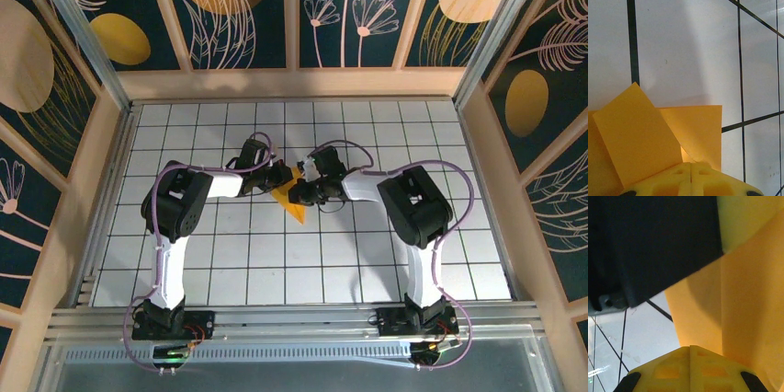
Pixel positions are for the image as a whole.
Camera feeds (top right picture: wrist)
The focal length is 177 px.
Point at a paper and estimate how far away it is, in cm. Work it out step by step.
Pixel: (633, 134)
Edge pixels: (620, 94), (655, 174)
Span in pixels = sqrt((655 - 620)^2 + (174 - 94)^2) = 87 px
Physical span ≈ 3.7 cm
Depth = focal length * physical span / span in pixels = 177 * 3.7 / 87 = 7.5 cm
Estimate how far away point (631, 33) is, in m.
0.08
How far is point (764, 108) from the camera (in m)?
0.19
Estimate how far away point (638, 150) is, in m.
0.07
